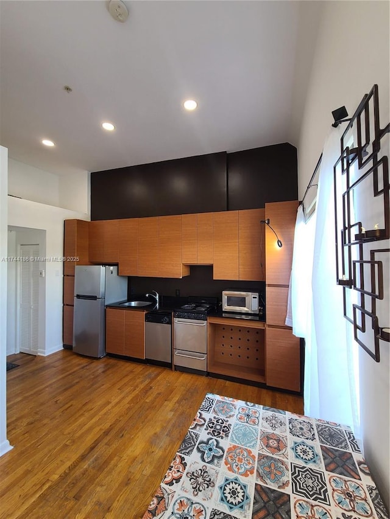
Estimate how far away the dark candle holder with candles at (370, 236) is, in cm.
61.9
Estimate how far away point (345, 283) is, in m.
0.88
